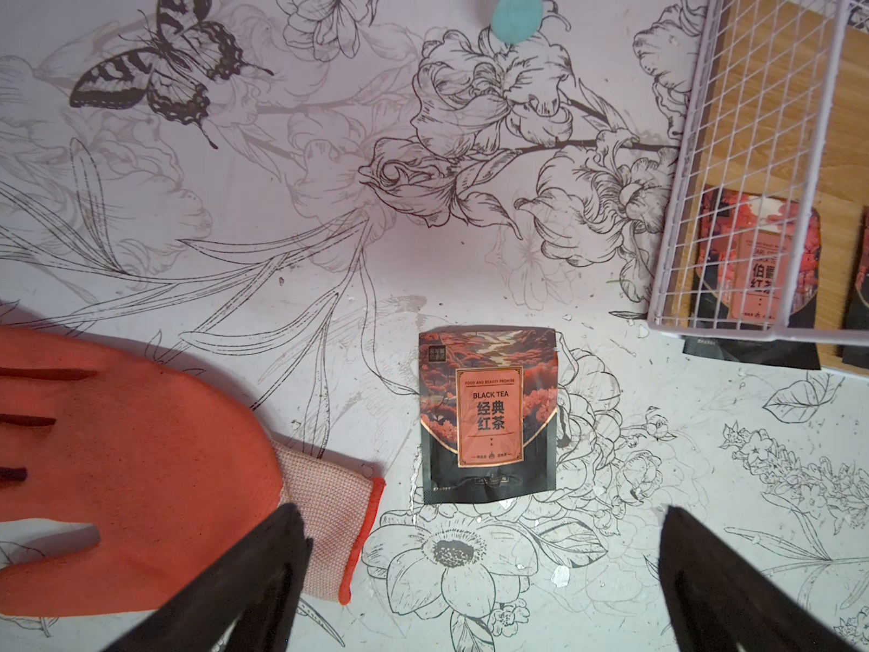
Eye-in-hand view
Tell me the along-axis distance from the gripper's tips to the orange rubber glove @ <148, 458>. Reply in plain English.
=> The along-axis distance from the fingertips to the orange rubber glove @ <148, 458> works out to 64 mm.
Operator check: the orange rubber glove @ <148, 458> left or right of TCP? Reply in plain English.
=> With the gripper as reference, the orange rubber glove @ <148, 458> sits to the left.
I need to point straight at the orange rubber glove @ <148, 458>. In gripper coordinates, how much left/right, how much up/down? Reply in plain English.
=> The in-plane displacement from the gripper axis to the orange rubber glove @ <148, 458> amounts to 159 mm left and 45 mm down.
